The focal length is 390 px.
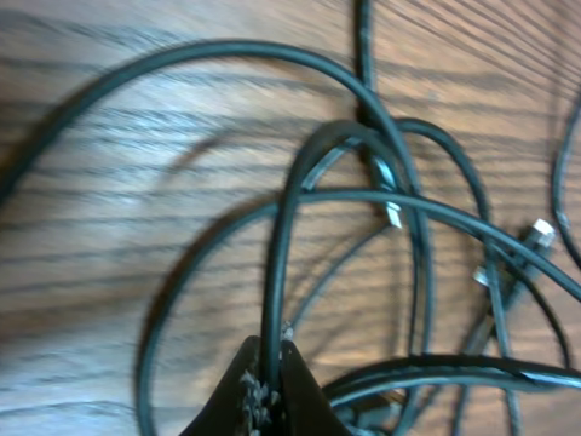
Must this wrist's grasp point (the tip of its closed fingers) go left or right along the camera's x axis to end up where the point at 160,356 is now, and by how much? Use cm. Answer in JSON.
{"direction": "left", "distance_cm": 3.3}

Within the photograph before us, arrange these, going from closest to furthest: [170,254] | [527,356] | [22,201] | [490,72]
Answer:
[22,201] → [170,254] → [490,72] → [527,356]

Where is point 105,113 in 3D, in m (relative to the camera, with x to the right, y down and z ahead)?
(-0.045, -0.025, 0.093)

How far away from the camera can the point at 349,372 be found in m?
0.146

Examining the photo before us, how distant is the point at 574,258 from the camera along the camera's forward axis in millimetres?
224

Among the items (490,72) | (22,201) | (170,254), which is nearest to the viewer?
(22,201)

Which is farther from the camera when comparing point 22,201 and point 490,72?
point 490,72

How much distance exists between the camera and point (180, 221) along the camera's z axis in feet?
0.354

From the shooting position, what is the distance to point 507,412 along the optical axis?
22.9 centimetres

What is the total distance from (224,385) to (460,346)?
0.159m

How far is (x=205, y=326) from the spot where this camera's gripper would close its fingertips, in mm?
31

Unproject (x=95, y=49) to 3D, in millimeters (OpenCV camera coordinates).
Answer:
(-46, -40, 90)

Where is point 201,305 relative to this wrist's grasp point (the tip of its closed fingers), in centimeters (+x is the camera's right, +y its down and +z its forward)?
(-2.2, -0.8, 2.1)

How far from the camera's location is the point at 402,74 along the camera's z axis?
0.141m

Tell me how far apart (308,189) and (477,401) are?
6.49 inches

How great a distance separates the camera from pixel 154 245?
0.105m

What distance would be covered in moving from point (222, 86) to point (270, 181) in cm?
3.1

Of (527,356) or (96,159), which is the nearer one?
(96,159)

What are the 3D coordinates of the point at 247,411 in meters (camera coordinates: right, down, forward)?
(-0.007, 0.030, 0.061)

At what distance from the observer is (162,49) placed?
9.7cm

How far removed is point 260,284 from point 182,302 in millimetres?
26

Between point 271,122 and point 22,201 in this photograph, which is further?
point 271,122

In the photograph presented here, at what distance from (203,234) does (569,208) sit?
0.213 m

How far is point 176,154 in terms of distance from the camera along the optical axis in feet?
0.341

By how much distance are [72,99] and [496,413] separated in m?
0.254

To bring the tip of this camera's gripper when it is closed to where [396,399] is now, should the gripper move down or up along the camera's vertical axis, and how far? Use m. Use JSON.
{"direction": "down", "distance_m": 0.043}

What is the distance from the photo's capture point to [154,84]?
98 mm
